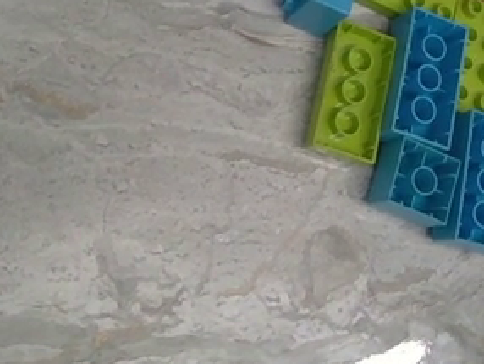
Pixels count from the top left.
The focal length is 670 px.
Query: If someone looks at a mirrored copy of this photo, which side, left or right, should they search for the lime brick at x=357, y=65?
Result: left
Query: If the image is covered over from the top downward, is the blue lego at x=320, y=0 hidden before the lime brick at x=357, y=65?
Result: yes
